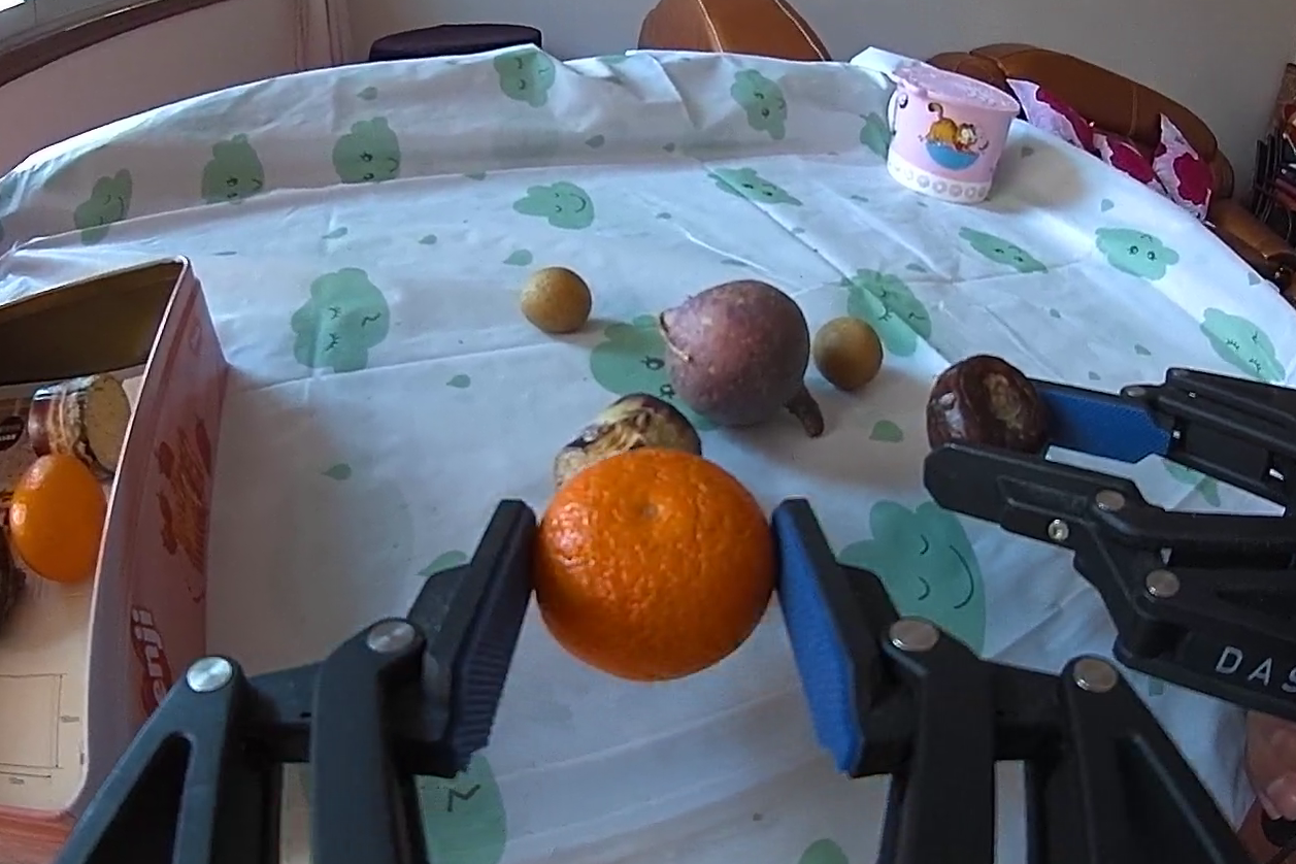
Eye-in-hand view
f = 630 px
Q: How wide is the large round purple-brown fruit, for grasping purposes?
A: 0.045 m
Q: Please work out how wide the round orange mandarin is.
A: 0.043 m
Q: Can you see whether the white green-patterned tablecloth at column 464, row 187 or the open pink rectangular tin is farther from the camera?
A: The white green-patterned tablecloth
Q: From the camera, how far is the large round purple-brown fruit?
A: 0.185 m
